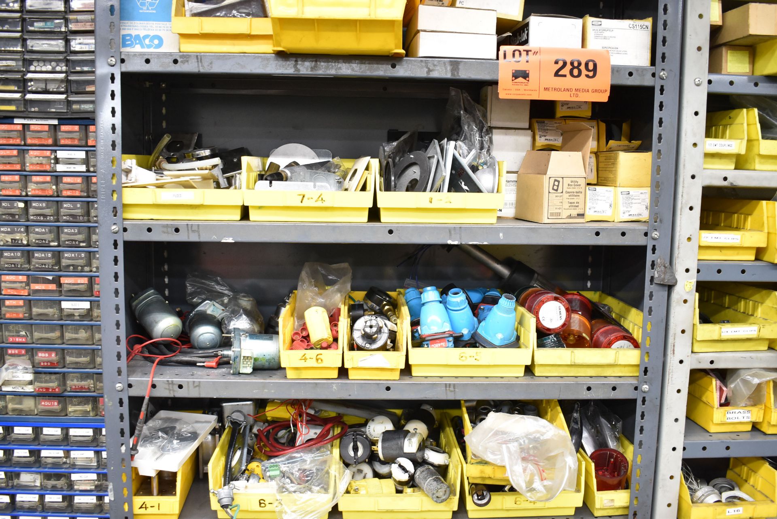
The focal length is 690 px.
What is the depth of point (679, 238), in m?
1.185
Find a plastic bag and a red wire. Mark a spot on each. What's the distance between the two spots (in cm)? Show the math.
Plastic bag: at (527, 453), depth: about 116.0 cm
Red wire: at (301, 420), depth: about 132.9 cm
Offset across the image: about 40.4 cm
Depth offset = 132.9 - 116.0 = 16.9 cm
Total distance = sqrt(offset across the image^2 + depth offset^2) = sqrt(40.4^2 + 16.9^2) = 43.8 cm
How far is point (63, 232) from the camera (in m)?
1.353
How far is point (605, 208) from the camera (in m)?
1.229
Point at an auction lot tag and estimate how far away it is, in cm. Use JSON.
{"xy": [554, 74], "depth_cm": 113.0}
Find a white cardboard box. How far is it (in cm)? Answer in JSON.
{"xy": [452, 45], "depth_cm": 112.7}
